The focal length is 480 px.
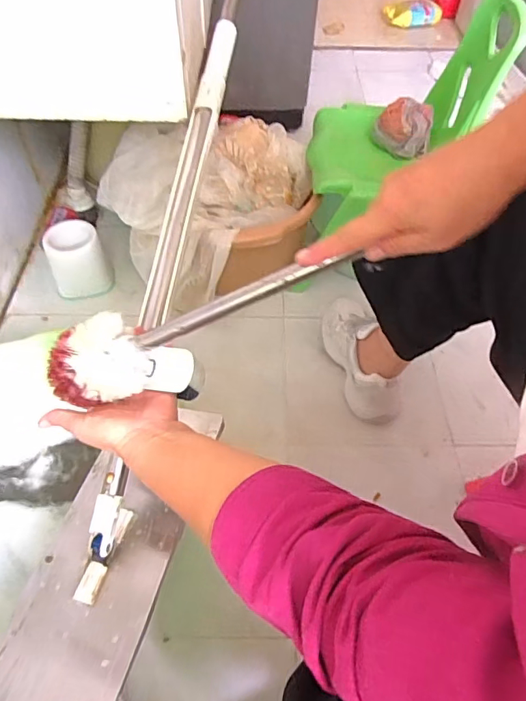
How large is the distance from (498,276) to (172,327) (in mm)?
471

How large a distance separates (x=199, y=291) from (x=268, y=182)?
0.833 ft

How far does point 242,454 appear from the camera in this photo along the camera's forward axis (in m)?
0.408

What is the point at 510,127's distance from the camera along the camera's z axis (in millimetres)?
323

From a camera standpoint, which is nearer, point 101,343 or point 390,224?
point 390,224

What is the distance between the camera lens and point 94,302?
3.382 feet

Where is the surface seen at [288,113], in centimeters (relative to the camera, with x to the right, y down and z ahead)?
(7.6, -70.4, 140.9)

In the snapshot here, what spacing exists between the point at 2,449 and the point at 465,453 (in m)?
0.780

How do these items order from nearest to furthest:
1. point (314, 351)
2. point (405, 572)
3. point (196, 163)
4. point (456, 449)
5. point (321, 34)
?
point (405, 572) < point (196, 163) < point (456, 449) < point (314, 351) < point (321, 34)

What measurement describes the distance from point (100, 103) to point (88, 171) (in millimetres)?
489

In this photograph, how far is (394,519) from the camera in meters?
0.300

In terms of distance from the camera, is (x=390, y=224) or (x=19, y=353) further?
(x=19, y=353)

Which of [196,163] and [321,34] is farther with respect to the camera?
[321,34]

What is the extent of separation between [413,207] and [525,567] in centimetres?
25.6

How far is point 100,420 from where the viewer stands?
0.455 m

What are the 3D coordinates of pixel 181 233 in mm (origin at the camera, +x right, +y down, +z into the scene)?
(-108, -156, 635)

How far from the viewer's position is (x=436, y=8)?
1.930 meters

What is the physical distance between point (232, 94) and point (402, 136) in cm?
60.9

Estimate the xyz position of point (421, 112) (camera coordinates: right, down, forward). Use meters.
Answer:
(0.315, -0.473, 0.945)

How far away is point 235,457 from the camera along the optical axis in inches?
15.64

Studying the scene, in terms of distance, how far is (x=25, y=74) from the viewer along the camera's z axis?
65.6cm

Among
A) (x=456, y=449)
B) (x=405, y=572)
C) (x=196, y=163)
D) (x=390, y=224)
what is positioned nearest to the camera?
(x=405, y=572)

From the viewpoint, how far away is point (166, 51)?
25.10 inches
